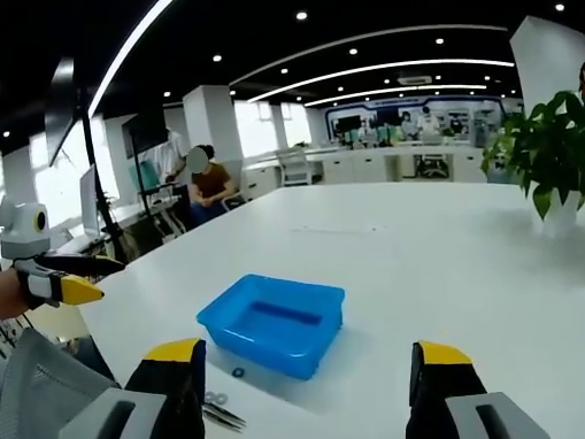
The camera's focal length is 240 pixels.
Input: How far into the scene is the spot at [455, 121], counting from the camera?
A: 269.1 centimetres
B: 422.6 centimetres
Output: B: 422.6 centimetres
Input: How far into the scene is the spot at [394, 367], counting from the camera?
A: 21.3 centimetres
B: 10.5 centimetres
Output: A: 21.3 centimetres
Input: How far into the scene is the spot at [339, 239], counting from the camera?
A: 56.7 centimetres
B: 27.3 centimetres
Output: A: 56.7 centimetres
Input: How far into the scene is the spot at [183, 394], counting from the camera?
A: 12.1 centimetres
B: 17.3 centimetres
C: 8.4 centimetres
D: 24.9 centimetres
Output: C: 8.4 centimetres
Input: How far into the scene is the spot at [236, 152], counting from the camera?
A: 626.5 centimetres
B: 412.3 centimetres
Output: B: 412.3 centimetres
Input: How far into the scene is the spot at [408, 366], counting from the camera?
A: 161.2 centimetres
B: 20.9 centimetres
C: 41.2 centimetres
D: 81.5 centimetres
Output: B: 20.9 centimetres
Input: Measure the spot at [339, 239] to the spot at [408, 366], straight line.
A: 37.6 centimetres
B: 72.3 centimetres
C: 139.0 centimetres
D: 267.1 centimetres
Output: A: 37.6 centimetres
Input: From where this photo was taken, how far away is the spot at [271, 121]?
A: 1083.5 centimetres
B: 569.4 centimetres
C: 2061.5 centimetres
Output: B: 569.4 centimetres
